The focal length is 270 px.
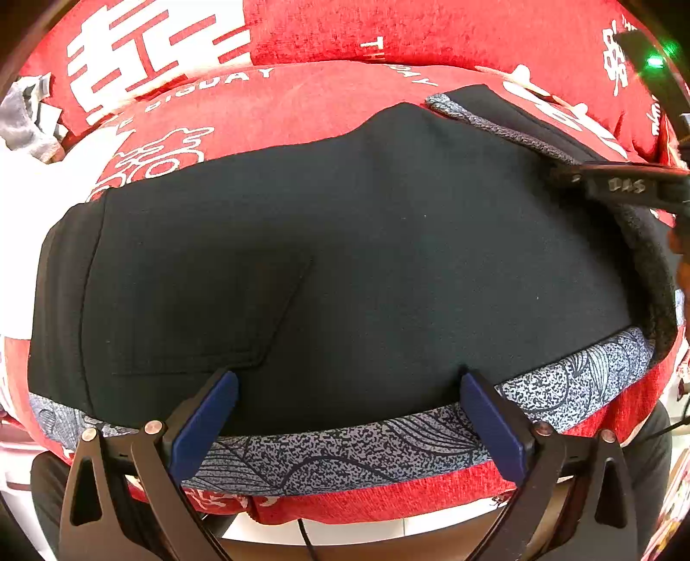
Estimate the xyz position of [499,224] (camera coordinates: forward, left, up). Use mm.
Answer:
(127, -84, 38)

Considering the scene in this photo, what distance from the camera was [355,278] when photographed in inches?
4.69

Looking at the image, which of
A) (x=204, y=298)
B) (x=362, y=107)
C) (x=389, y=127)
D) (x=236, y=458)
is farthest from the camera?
(x=362, y=107)

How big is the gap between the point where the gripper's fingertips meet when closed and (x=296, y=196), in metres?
0.090

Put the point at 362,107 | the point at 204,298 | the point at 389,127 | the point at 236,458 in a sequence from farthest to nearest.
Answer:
the point at 362,107 → the point at 389,127 → the point at 204,298 → the point at 236,458

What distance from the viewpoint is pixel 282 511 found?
0.129 m

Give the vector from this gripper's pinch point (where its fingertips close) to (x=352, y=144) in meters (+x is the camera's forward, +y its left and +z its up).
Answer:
(0.015, -0.004, 0.126)

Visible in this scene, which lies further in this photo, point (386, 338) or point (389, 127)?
point (389, 127)

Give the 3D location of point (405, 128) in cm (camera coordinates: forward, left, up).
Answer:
(14.5, -3.7, 10.6)

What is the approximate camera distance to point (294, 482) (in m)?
0.091

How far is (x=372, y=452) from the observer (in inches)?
3.69

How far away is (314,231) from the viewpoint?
0.126 meters

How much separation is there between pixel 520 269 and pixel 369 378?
0.317 ft

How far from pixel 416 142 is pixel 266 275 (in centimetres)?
11.9

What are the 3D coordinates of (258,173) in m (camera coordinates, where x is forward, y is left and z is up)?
(0.139, 0.052, 0.070)

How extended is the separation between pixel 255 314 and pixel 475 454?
0.387 feet

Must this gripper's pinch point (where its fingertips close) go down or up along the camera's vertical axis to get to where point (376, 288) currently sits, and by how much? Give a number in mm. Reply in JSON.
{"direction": "up", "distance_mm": 37}

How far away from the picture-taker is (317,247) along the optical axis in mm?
123

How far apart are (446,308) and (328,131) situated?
17.7 cm

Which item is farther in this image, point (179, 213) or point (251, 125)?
point (251, 125)

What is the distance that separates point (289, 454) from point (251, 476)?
0.023 metres

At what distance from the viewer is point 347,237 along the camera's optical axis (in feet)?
0.409

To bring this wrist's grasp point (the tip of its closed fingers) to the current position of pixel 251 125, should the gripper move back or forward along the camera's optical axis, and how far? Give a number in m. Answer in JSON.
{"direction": "forward", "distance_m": 0.103}

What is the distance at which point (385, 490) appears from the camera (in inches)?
4.80

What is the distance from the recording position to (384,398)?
10.3 cm

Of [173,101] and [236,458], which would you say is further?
[173,101]

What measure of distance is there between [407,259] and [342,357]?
0.054 m
